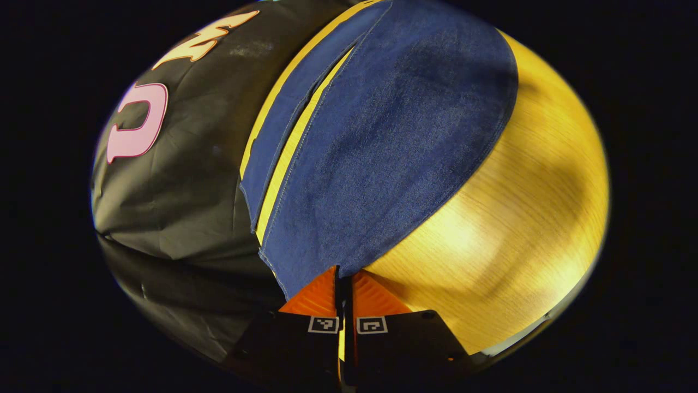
Tell me the distance between the camera and the point at (357, 242). (in centimeters) Reply in plain English.
The camera is 13 cm from the point at (357, 242).
Could you estimate how far the point at (440, 153) is from the camera? (in centimeters) Reply in plain English.
Roughly 9 cm from the viewpoint.
camera to the point at (430, 150) distance pls
(in centimeters) Reply in plain English.
Approximately 9 cm.
Looking at this photo, what's the depth of the small square black-and-white fiducial tag near (323, 324)? (in centimeters) Reply in plain English.
Estimated at 6 cm.
Please tell me whether the point at (426, 140) or the point at (335, 86) is farther from the camera. Reply in plain English.
The point at (335, 86) is the more distant one.
What distance is the point at (437, 193) from the camera at? (in centimeters) Reply in plain English.
The camera is 9 cm from the point at (437, 193).
How far apart, point to point, are the point at (430, 150) and the small square black-and-white fiducial tag near (323, 324)? (in centimeters) Reply in plain English.
That's roughly 12 cm.
Give me the depth of the point at (344, 182). (in centimeters) Reply in plain English.
Maybe 14 cm.
